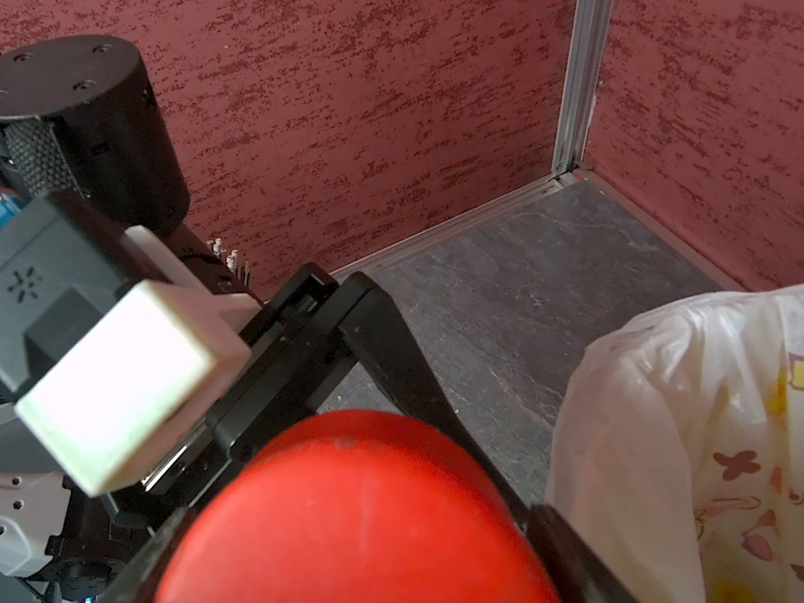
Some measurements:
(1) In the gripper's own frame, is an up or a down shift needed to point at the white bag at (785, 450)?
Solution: Move the gripper down.
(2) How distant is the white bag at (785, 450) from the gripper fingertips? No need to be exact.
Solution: That's about 0.27 m.
